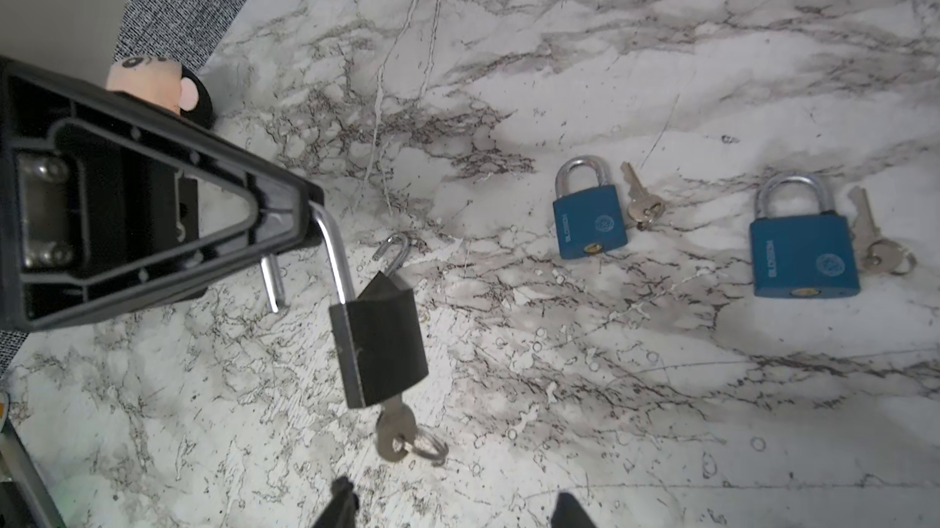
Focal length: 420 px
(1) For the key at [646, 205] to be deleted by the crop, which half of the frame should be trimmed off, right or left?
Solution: Right.
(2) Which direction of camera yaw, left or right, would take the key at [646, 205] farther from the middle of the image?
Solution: Left.
